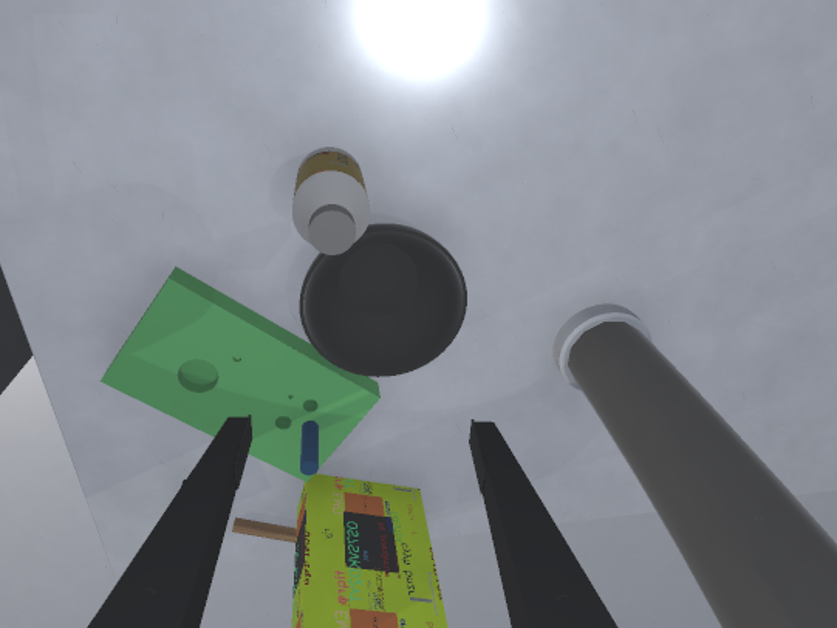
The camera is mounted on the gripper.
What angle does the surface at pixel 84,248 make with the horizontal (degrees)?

Approximately 0 degrees.

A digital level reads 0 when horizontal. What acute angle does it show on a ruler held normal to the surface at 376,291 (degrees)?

Approximately 90 degrees.

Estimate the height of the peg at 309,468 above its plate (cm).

Approximately 5 centimeters.

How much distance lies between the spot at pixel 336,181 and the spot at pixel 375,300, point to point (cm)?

Approximately 17 centimeters.

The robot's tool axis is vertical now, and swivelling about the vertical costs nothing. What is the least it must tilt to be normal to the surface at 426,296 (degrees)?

Approximately 42 degrees.

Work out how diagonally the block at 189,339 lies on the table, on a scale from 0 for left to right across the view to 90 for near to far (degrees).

Approximately 39 degrees.

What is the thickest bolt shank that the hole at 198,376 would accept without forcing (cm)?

Approximately 4 centimeters.

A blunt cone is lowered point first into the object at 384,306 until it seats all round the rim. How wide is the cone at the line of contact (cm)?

Approximately 13 centimeters.

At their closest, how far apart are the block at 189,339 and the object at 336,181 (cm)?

Approximately 11 centimeters.

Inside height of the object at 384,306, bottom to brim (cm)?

Approximately 5 centimeters.

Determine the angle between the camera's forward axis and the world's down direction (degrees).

Approximately 30 degrees.

